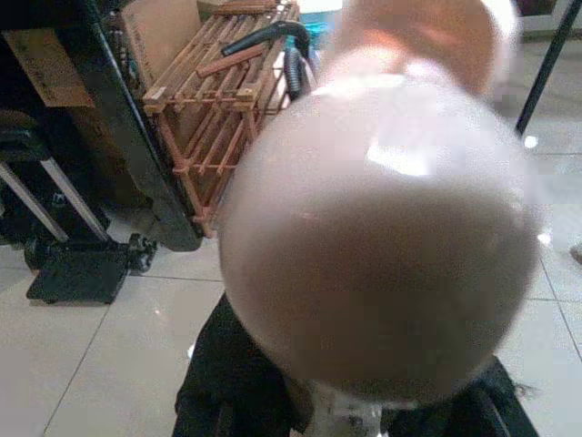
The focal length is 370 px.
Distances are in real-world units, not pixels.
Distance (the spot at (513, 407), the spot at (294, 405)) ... 4 centimetres.
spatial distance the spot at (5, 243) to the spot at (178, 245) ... 59 centimetres.
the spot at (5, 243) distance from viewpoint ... 117 centimetres.
